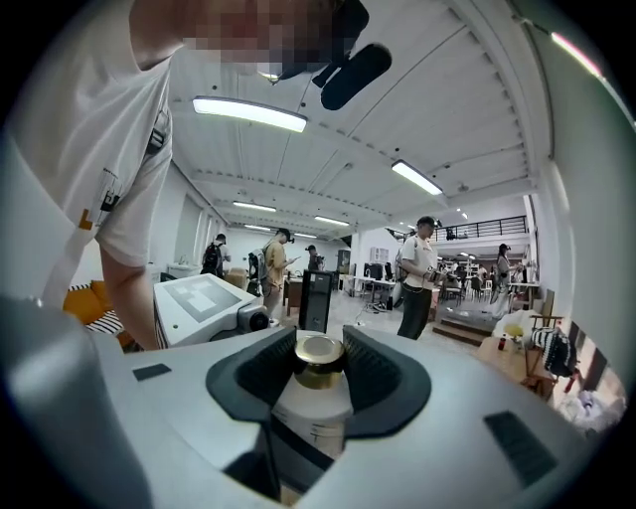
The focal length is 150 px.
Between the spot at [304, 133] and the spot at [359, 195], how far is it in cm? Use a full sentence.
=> The real-world distance between the spot at [359, 195] and the spot at [304, 133] is approximately 226 cm.
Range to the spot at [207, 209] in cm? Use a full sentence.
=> The picture puts the spot at [207, 209] at a depth of 442 cm.
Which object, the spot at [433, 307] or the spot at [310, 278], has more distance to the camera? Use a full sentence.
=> Of the pair the spot at [433, 307] and the spot at [310, 278], the one farther out is the spot at [433, 307].
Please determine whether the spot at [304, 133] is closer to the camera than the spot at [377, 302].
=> Yep.
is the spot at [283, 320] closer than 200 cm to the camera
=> Nope.
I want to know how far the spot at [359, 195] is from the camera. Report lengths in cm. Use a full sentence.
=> The estimated depth of the spot at [359, 195] from the camera is 356 cm.
